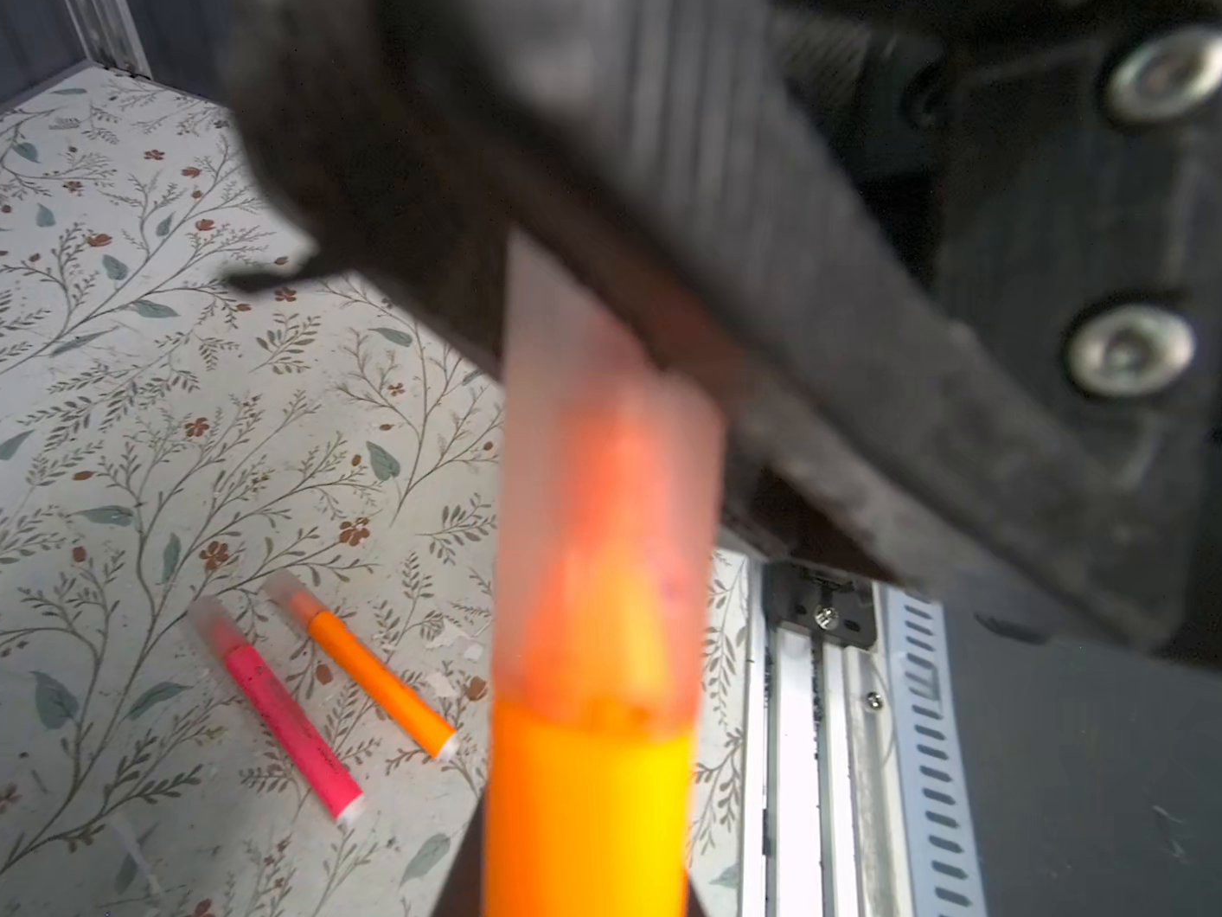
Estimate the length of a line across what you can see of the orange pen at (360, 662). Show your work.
True size ≈ 13.5 cm
Edges: (271, 575), (454, 753)
Apparent size = √((454 − 271)² + (753 − 575)²) = 255 px
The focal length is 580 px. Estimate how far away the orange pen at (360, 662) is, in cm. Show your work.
Depth = focal length × true size ÷ apparent size = 580 × 13.5 ÷ 255 = 30.7 cm
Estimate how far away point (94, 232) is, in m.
0.46
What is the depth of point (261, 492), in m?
0.36
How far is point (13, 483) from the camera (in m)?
0.34
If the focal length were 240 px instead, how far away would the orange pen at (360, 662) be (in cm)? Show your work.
Depth = focal length × true size ÷ apparent size = 240 × 13.5 ÷ 255 = 12.7 cm
